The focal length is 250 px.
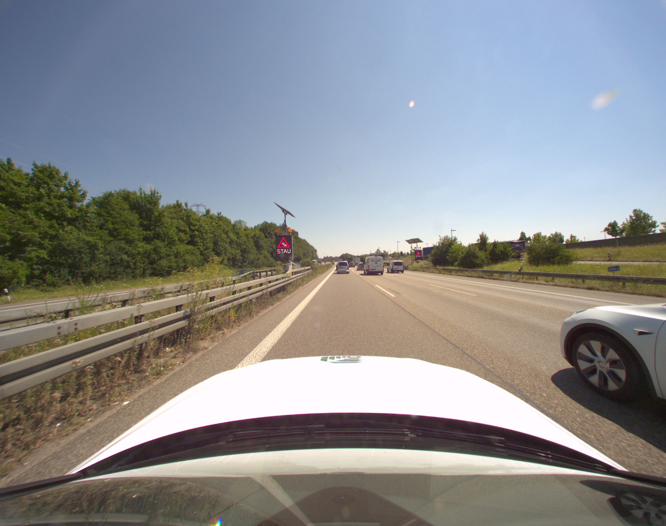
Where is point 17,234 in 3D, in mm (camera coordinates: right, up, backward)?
(-27715, 2345, -21541)

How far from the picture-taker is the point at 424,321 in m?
6.58

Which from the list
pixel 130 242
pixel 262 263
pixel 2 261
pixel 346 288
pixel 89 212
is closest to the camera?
pixel 346 288

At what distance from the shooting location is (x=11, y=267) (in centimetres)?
1914

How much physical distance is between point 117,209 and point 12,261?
11839 millimetres

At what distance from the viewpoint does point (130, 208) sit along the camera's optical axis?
38386 mm

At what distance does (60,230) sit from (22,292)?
6.72 meters

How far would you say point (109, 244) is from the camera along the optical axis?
2918cm

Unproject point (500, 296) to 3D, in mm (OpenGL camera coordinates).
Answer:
(7232, -1524, -11061)

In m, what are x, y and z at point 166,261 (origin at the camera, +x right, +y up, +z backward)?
(-26.17, 0.04, -38.19)

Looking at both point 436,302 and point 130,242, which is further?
point 130,242

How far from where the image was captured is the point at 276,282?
11.7m

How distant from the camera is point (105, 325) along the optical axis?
3.38 meters

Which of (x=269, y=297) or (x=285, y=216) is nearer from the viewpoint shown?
(x=269, y=297)

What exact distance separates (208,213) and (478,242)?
62321 mm

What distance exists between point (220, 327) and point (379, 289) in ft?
33.7

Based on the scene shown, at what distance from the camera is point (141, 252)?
108ft

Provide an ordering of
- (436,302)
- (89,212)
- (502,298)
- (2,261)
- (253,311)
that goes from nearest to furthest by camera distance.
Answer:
(253,311) → (436,302) → (502,298) → (2,261) → (89,212)

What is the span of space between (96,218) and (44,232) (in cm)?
755

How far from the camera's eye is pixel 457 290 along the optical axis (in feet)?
44.5

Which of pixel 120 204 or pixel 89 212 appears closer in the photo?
pixel 89 212

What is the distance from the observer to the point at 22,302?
676 inches

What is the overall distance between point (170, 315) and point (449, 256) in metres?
42.7
